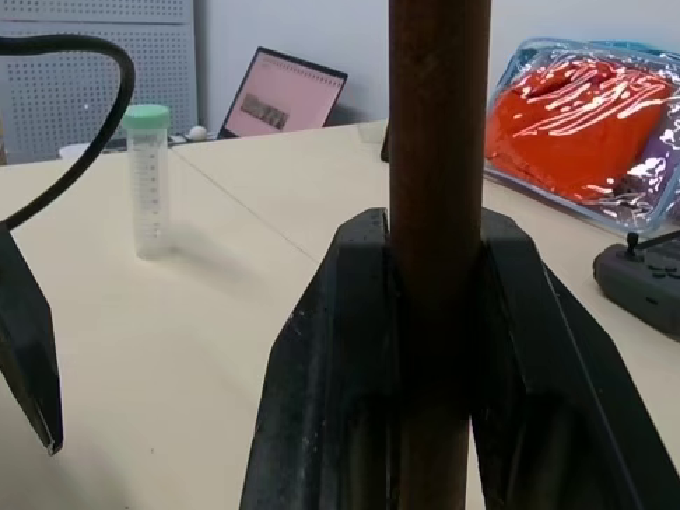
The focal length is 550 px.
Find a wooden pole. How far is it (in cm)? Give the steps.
Position in the image: (444, 46)
Endpoints: (389, 173), (482, 173)
Size in the image = 482 - 389 = 93 px
Physical size ≈ 1.2 cm
Depth = focal length * physical size / size in the image = 550 * 1.2 / 93 = 7.1 cm
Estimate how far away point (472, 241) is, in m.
0.072
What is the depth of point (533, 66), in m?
0.725
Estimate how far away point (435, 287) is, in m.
0.073
